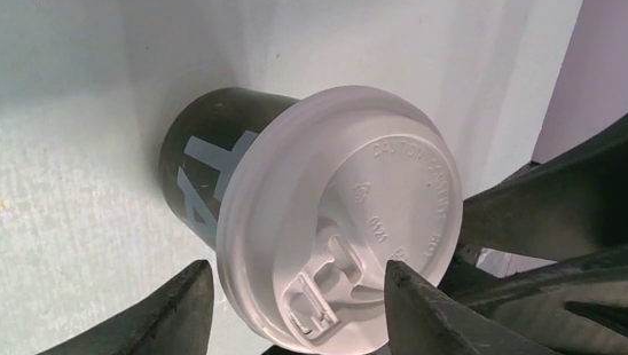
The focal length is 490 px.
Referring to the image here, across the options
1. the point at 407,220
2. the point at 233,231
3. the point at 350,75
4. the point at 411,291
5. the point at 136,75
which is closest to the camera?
the point at 411,291

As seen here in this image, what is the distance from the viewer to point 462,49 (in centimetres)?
40.2

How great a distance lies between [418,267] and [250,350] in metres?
0.190

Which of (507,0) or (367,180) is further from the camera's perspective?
(507,0)

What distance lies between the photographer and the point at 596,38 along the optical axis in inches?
26.62

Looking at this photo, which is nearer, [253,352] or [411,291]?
[411,291]

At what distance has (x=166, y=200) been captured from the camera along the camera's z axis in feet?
0.714

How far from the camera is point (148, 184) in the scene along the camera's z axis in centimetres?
21.0

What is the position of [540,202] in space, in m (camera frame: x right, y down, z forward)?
(0.093, 0.010, 0.203)

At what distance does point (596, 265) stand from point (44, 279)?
194 millimetres

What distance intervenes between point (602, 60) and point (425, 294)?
69.8cm

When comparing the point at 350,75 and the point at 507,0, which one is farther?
the point at 507,0

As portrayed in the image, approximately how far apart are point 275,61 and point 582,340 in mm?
175

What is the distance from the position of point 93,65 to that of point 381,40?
0.601 ft

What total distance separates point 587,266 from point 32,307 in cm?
19.8

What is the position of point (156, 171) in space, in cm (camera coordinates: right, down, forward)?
(-6.8, -0.2, 21.1)

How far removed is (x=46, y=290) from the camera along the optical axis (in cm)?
18.9

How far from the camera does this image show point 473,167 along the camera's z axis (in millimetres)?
526

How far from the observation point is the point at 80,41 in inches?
6.64

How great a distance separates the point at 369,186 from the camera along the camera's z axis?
0.149 m

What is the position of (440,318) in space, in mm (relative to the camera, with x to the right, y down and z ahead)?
(25, 28, 95)

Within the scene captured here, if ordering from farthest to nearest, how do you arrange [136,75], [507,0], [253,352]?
[507,0]
[253,352]
[136,75]

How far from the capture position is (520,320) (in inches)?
6.03
